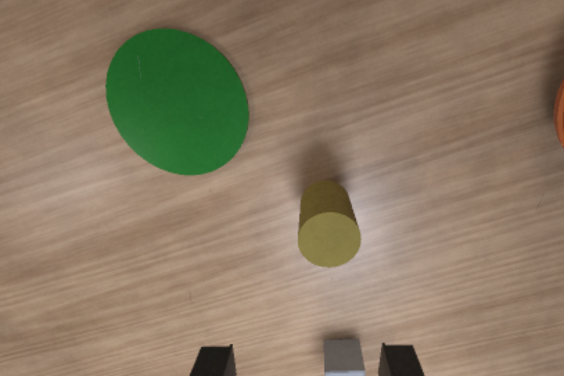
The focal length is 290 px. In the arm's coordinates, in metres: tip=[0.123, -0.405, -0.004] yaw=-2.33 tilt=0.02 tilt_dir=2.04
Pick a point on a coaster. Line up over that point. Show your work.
Coaster: pixel (178, 101)
Spot straight below the gripper: (308, 256)
Offset right in the image: about -0.088 m
Offset up in the image: about 0.086 m
Image right, in the arm's axes = (cos(yaw), sin(yaw)) = (cos(-2.33), sin(-2.33)) = (-0.688, -0.725)
Image up, in the arm's axes = (-sin(yaw), cos(yaw)) = (0.725, -0.688)
Move = offset right * image right + offset up * image up = -0.088 * (-0.688, -0.725) + 0.086 * (0.725, -0.688) = (0.123, 0.005) m
New position = tip + move = (0.123, -0.405) + (0.123, 0.005) = (0.246, -0.400) m
Length of the move = sqrt(0.123^2 + 0.005^2) = 0.123 m
Already lined up (within 0.02 m)? 0.123 >= 0.02, so no
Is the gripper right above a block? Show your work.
Block: pixel (344, 368)
Spot straight below the gripper: (308, 256)
Offset right in the image: about 0.033 m
Offset up in the image: about -0.135 m
Image right, in the arm's axes = (cos(yaw), sin(yaw)) = (cos(-2.33), sin(-2.33)) = (-0.688, -0.725)
Image up, in the arm's axes = (-sin(yaw), cos(yaw)) = (0.725, -0.688)
Move = offset right * image right + offset up * image up = 0.033 * (-0.688, -0.725) + (-0.135) * (0.725, -0.688) = (-0.121, 0.069) m
New position = tip + move = (0.123, -0.405) + (-0.121, 0.069) = (0.002, -0.336) m
Length of the move = sqrt((-0.121)^2 + 0.069^2) = 0.139 m
Lined up (within 0.02 m)? 0.139 >= 0.02, so no
